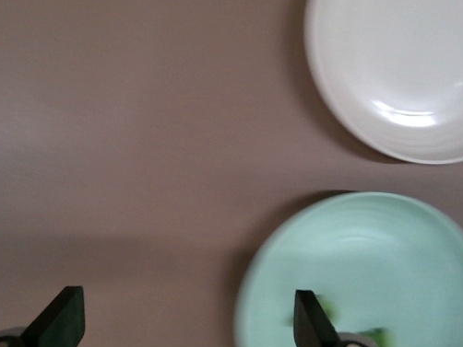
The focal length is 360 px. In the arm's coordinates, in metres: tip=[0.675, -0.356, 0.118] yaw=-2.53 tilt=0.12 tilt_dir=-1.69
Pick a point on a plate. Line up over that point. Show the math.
Plate: pixel (405, 22)
Where the gripper would land: (187, 252)
Offset right in the picture ≈ 0.179 m
Offset up in the picture ≈ 0.181 m
Picture right, in the arm's axes = (cos(yaw), sin(yaw)) = (cos(-2.53), sin(-2.53)) = (-0.819, -0.574)
Picture up, in the arm's axes = (-sin(yaw), cos(yaw)) = (0.574, -0.819)
Move = offset right × picture right + offset up × picture up = 0.179 × (-0.819, -0.574) + 0.181 × (0.574, -0.819) = (-0.043, -0.251) m
New position = tip + move = (0.675, -0.356) + (-0.043, -0.251) = (0.632, -0.607) m
Length of the move = √((-0.043)² + (-0.251)²) = 0.255 m
Lined up already (within 0.02 m)? 0.255 ≥ 0.02, so no
